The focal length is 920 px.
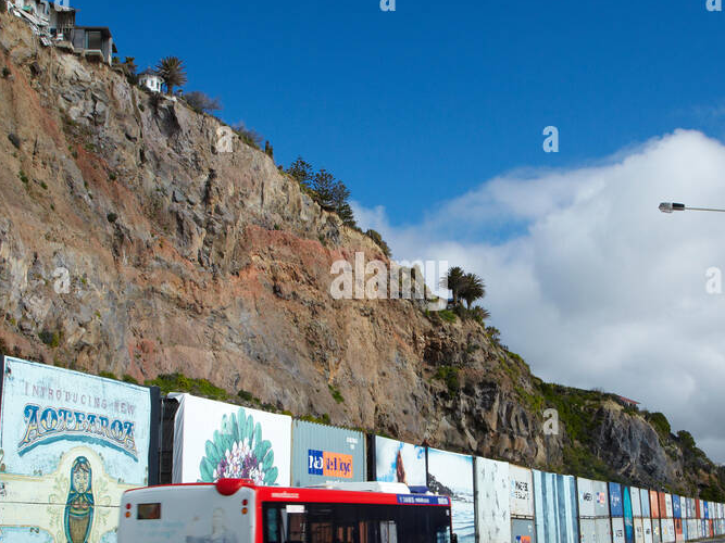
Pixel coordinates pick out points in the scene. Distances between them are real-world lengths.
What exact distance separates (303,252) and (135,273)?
15155 mm

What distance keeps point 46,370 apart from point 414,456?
66.5 ft

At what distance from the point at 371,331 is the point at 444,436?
10.9m

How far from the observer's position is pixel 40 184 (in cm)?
3956

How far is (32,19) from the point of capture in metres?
52.8

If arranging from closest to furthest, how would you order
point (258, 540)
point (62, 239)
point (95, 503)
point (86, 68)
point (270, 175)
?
point (258, 540) → point (95, 503) → point (62, 239) → point (86, 68) → point (270, 175)

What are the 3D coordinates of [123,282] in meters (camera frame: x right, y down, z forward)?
(-10.53, 0.54, 40.94)

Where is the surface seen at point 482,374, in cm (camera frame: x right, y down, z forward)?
(924, 796, 7039)

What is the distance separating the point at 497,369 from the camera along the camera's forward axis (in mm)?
73409

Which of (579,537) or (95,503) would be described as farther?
(579,537)

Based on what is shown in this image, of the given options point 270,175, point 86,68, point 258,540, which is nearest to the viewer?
point 258,540

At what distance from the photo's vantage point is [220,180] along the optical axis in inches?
2001

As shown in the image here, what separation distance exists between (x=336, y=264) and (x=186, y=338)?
17.7 metres

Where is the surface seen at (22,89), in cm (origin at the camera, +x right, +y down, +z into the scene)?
(-1473, -783, 4094)

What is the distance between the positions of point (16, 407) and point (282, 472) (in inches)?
428

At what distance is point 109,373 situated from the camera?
121 feet

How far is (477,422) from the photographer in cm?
6860

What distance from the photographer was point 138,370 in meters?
39.3

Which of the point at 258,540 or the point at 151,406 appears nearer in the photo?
the point at 258,540

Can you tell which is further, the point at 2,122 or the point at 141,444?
the point at 2,122

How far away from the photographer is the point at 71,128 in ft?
145

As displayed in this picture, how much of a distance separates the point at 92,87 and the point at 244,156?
408 inches

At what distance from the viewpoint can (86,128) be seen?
45.1 metres
